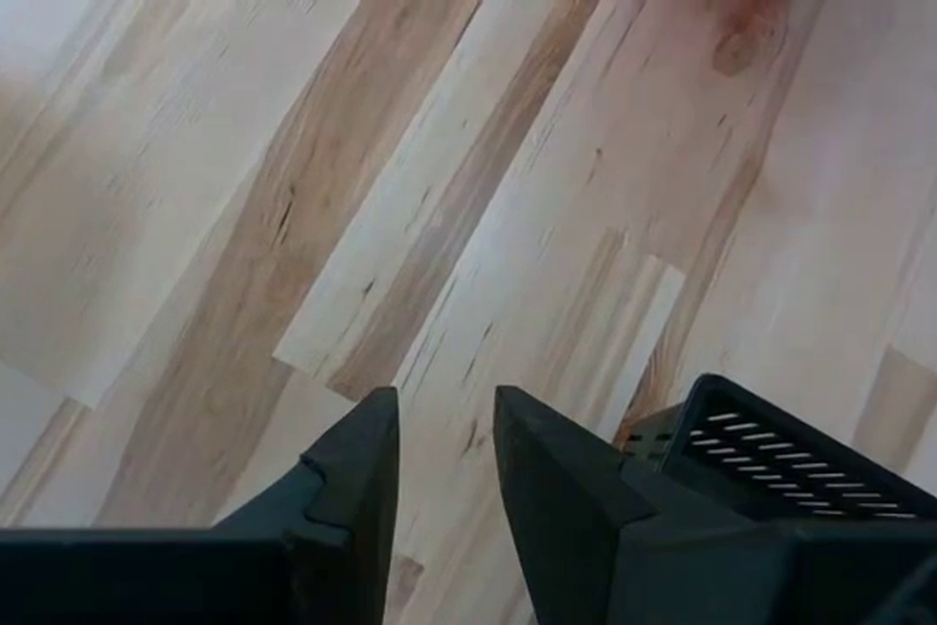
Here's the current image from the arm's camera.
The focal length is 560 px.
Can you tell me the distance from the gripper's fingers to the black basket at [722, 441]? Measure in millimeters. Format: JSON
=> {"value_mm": 139}
